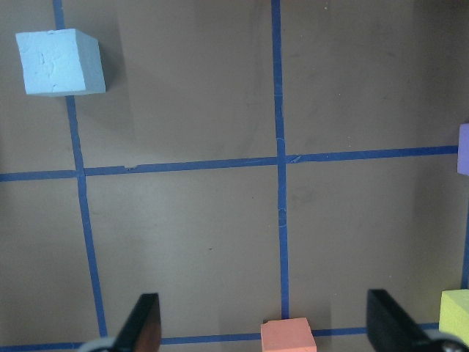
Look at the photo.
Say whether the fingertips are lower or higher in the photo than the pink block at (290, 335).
higher
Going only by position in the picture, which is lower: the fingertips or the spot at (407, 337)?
the spot at (407, 337)
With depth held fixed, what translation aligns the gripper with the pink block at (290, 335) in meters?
right: 0.054 meters, down: 0.166 meters
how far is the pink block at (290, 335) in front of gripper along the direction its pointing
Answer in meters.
0.243 meters
